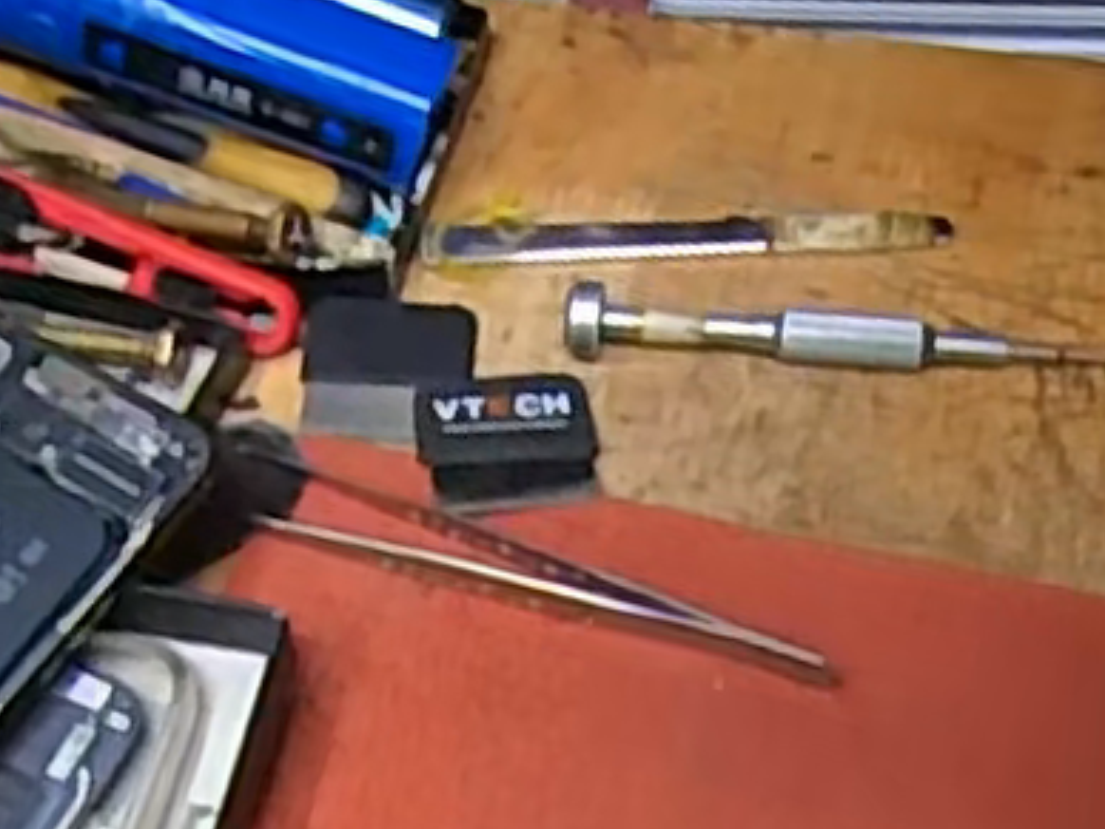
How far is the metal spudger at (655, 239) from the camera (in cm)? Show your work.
Endpoints: (427, 246), (952, 233)
Real size: about 13.1 cm
Apparent size = sqrt((952 - 427)^2 + (246 - 233)^2) = 525 px
Focal length: about 1790 px
Depth = focal length * real size / apparent size = 1790 * 13.1 / 525 = 44.7 cm
